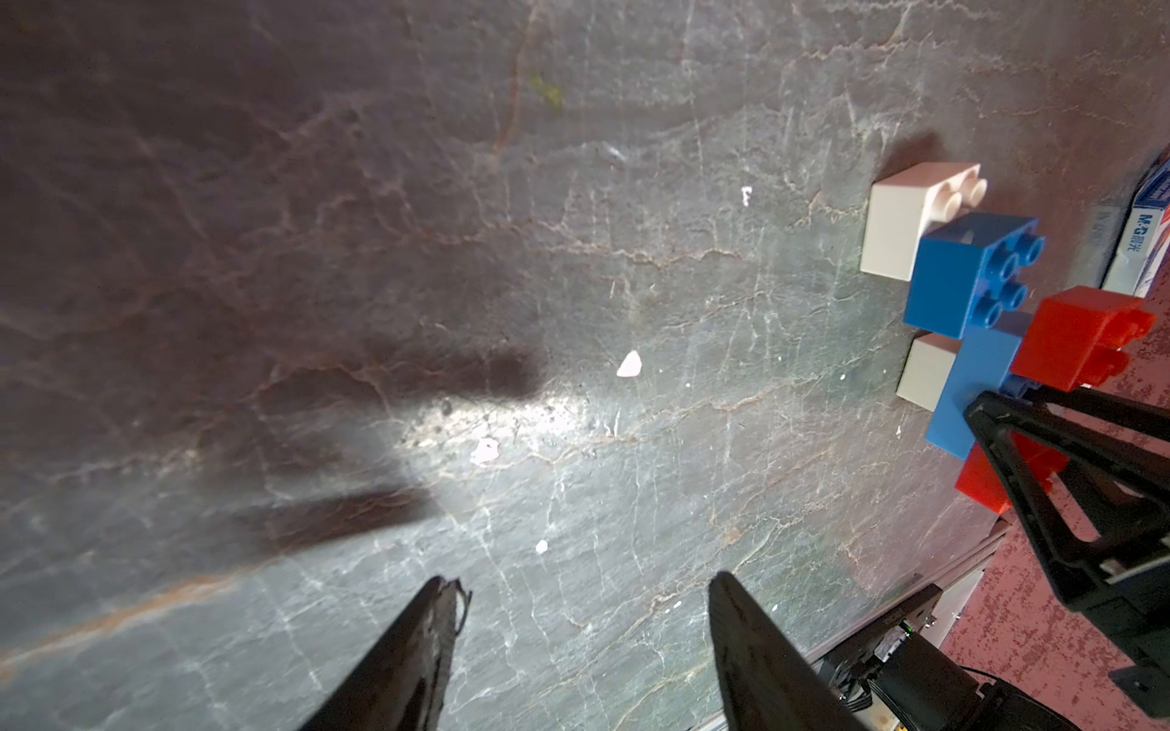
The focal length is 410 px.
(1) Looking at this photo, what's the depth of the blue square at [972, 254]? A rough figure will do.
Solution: 13 cm
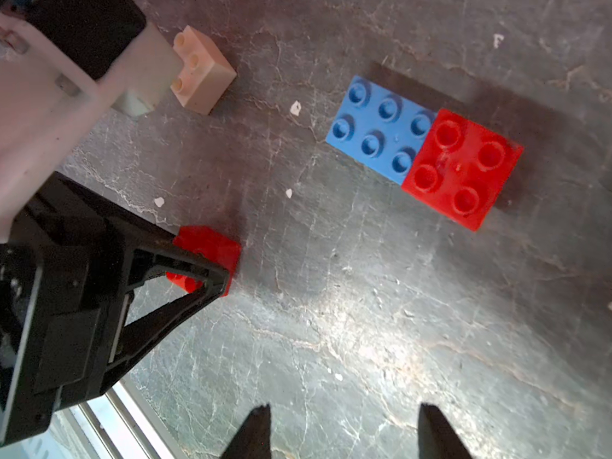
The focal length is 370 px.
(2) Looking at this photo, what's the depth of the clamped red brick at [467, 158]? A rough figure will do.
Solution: 13 cm
